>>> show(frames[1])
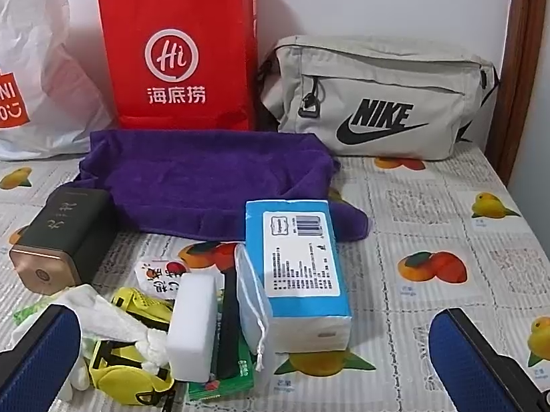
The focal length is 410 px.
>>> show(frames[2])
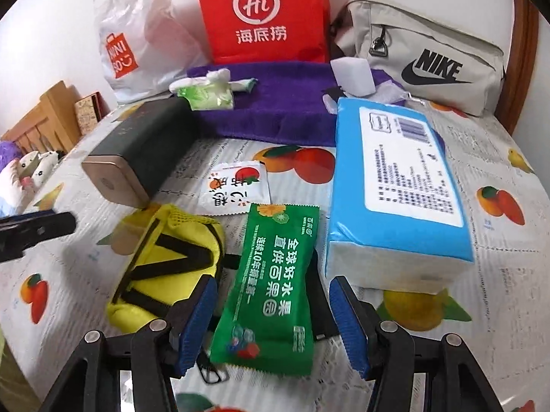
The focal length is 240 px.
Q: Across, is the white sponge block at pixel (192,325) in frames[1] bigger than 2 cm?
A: Yes.
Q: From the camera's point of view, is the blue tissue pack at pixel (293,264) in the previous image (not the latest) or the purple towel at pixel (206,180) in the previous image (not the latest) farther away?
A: The more distant is the purple towel.
